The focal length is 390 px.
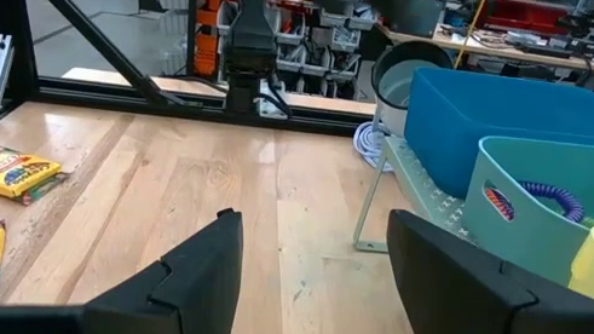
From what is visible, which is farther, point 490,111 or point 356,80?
point 356,80

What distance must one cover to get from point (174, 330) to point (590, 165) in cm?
33.1

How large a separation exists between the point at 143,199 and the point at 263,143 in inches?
9.07

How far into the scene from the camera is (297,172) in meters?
0.575

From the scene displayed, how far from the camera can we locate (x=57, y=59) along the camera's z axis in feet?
9.440

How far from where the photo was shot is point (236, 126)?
0.673 metres

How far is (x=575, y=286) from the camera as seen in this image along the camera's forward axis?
0.182 metres

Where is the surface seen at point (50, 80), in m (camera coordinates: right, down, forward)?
(-0.432, -0.151, 0.653)

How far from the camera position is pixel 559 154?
0.285m

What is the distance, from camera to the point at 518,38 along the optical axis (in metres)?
2.421

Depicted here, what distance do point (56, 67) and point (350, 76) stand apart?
6.925 ft

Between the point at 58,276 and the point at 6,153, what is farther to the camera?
the point at 6,153

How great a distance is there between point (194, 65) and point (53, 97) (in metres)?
2.184

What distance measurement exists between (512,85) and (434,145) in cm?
13.3

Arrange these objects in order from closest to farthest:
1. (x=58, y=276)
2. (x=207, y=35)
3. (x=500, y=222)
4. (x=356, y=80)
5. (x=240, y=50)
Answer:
1. (x=500, y=222)
2. (x=58, y=276)
3. (x=240, y=50)
4. (x=356, y=80)
5. (x=207, y=35)

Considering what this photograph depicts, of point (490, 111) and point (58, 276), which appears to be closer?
point (58, 276)

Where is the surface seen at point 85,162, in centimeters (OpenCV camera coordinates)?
(-28.2, -0.6, 50.4)

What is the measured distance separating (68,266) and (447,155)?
1.151 ft

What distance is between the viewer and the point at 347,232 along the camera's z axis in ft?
1.557

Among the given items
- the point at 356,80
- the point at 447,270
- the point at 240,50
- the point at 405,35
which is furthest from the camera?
the point at 356,80

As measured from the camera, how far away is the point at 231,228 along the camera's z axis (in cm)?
9.1

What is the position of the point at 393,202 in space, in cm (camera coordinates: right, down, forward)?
(13.1, 4.9, 54.4)

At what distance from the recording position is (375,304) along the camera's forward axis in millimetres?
387
